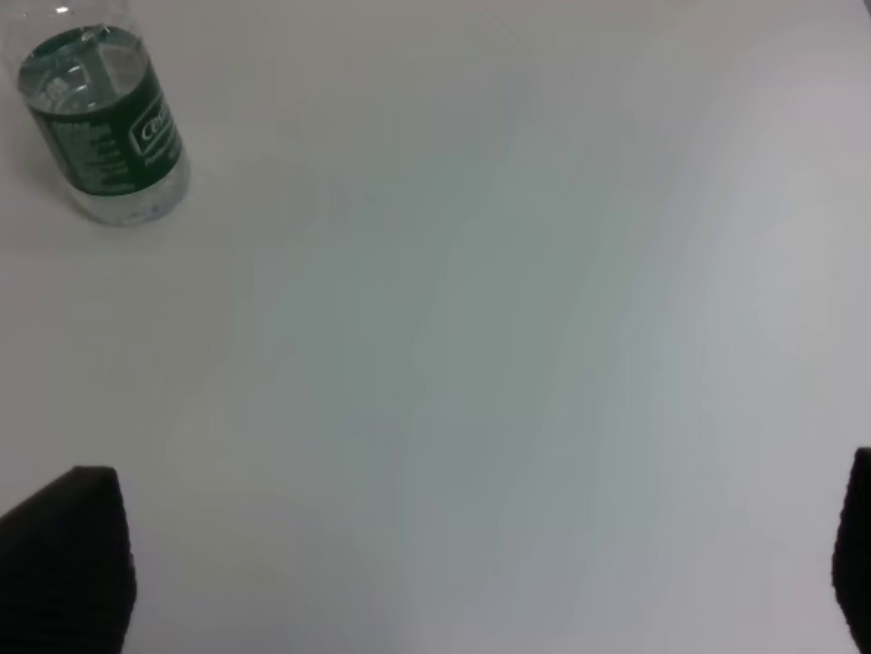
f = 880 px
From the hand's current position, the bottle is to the left.
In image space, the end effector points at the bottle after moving up.
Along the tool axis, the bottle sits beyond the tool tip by 28.8 cm.
